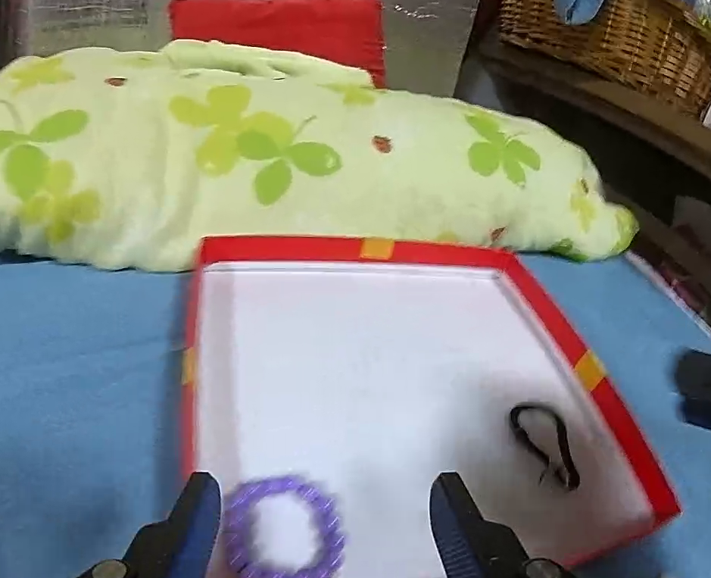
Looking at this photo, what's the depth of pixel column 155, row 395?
239 mm.

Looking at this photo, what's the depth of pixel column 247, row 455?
214 mm.

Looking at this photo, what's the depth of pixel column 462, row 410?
268 mm.

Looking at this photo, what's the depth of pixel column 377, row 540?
188 mm.

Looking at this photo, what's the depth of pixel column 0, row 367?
225 mm.

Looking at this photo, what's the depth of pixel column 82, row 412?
215 mm.

